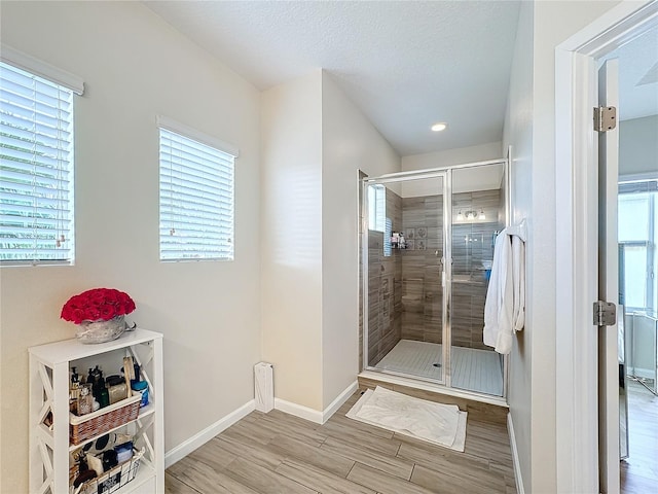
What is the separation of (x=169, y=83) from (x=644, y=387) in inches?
193

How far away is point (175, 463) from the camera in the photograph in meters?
1.77

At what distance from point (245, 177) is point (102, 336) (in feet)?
4.95

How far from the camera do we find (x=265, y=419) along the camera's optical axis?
226cm

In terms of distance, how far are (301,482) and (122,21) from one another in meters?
2.85

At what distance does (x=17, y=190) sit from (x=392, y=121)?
10.3 feet

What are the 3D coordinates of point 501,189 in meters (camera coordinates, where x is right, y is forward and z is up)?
(1.85, 2.95, 0.61)

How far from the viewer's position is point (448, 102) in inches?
108

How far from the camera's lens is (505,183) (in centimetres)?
251

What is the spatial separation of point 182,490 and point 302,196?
2043 millimetres

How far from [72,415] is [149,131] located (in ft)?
4.92

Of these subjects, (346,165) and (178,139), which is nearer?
(178,139)

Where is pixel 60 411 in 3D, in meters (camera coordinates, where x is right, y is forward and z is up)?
(-1.07, 1.09, -0.65)

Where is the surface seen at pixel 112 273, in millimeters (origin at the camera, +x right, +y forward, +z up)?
(-1165, 1478, -141)

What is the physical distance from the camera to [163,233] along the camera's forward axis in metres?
1.75

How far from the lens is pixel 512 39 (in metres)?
1.89

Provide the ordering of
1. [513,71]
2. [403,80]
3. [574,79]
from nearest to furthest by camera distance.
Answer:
1. [574,79]
2. [513,71]
3. [403,80]

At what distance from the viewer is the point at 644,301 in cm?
294

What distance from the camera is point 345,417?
7.48 feet

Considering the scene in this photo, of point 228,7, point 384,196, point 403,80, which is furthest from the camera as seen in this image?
point 384,196

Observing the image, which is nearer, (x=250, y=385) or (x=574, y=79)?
(x=574, y=79)

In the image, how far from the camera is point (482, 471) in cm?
170

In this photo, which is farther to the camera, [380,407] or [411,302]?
[411,302]
